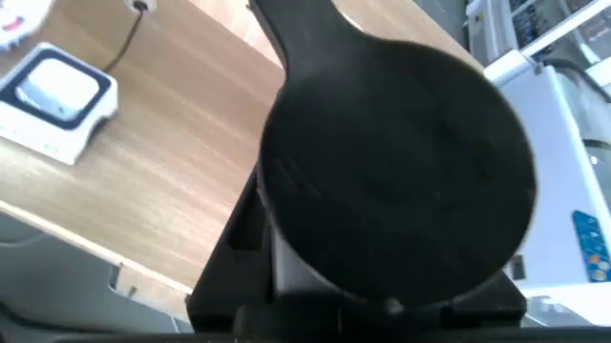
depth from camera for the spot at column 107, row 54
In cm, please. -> ~44 centimetres
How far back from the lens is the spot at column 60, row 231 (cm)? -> ~36 centimetres
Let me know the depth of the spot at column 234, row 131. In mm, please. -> ~496 millimetres
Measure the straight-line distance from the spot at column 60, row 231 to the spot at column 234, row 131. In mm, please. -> ~257 millimetres
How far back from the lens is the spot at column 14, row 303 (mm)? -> ~781 millimetres
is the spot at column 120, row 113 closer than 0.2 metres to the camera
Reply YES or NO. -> NO
